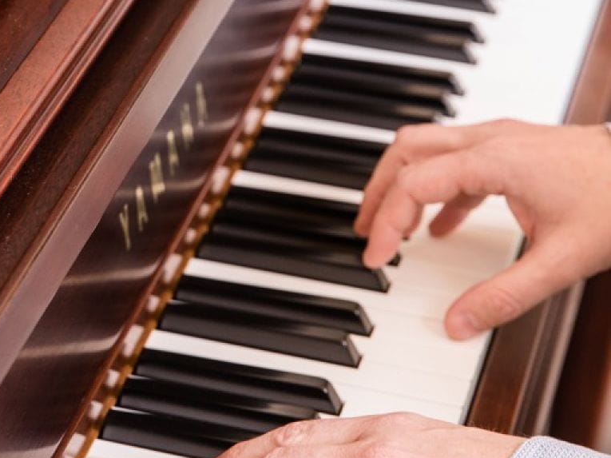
Operator: Could you estimate how far the white piano key @ <307, 285> is from the camera?
Robot: 4.2 feet
